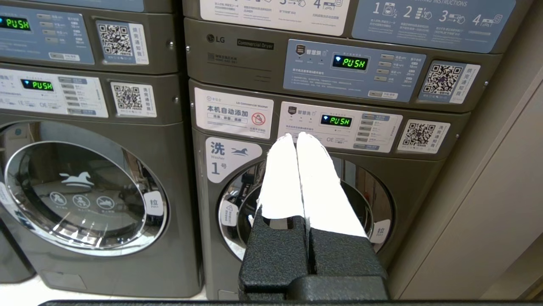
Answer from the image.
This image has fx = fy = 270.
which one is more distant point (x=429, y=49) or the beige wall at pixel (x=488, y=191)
the beige wall at pixel (x=488, y=191)

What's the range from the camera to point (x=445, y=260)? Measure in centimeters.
about 90.4cm

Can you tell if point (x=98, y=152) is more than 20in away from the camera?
yep

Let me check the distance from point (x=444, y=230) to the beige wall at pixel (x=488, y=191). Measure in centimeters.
about 17.7cm

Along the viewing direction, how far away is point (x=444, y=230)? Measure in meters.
about 0.847m

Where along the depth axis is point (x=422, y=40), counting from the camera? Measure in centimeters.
about 54.2cm

